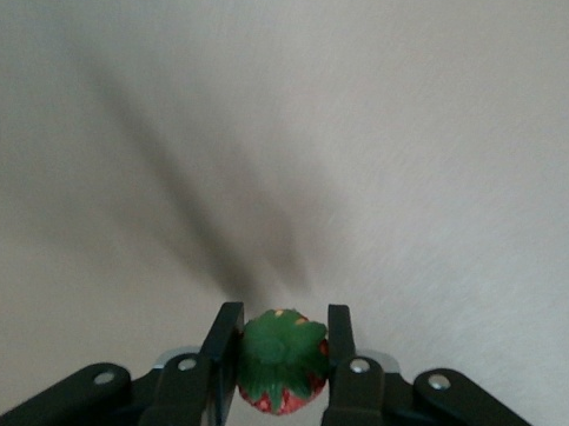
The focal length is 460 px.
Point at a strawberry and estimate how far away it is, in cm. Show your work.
Position in the image: (282, 361)
Edges: (283, 310), (283, 414)
Apparent span = 414 − 310 = 104 px
True span ≈ 2.9 cm
Distance from the camera = focal length × true span / apparent span = 460 × 2.9 / 104 = 12.8 cm
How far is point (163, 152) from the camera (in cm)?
17.6
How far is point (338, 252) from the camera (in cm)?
18.5
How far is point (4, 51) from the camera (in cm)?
16.8
